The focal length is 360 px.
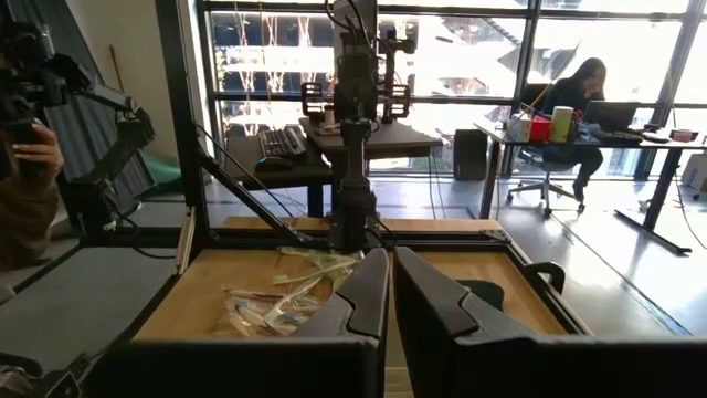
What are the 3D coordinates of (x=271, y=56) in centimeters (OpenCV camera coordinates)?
(-88.4, -140.4, 353.3)

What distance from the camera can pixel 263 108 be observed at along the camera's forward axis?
3671mm

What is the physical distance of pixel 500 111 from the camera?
362.8cm

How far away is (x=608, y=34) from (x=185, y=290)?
419.7 cm

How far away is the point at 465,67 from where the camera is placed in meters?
3.521

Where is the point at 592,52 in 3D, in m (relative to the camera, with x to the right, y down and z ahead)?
(2.245, -1.413, 3.428)

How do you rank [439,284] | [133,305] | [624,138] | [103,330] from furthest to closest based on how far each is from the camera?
[624,138] → [133,305] → [103,330] → [439,284]

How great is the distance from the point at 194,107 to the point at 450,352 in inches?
150.92

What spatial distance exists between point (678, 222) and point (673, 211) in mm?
247

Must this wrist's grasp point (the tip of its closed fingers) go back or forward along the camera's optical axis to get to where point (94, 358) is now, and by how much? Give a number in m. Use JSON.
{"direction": "forward", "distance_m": 0.391}

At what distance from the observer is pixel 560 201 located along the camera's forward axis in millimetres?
3299

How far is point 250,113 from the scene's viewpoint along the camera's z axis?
3683mm

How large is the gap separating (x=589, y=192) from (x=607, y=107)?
4.292 feet

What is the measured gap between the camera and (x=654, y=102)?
356.6cm

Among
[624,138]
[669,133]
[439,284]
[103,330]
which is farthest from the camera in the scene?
[669,133]

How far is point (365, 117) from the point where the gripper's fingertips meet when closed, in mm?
525

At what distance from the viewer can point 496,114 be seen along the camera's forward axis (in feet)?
11.907

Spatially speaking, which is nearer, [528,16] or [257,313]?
[257,313]

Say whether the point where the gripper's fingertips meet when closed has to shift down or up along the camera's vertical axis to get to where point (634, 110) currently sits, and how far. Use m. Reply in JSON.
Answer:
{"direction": "up", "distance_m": 0.623}

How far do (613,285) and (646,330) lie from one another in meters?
0.382

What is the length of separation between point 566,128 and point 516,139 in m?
0.297

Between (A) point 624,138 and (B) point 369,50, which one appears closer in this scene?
(B) point 369,50

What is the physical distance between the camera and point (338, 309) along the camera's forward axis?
67 millimetres

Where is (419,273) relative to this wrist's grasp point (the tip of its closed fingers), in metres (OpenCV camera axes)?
(0.003, -0.001, -0.024)

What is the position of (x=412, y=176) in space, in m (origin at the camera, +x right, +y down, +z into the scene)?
(0.554, -0.237, 3.807)

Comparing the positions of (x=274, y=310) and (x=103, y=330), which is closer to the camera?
(x=274, y=310)

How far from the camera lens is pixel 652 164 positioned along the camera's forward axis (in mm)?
3603
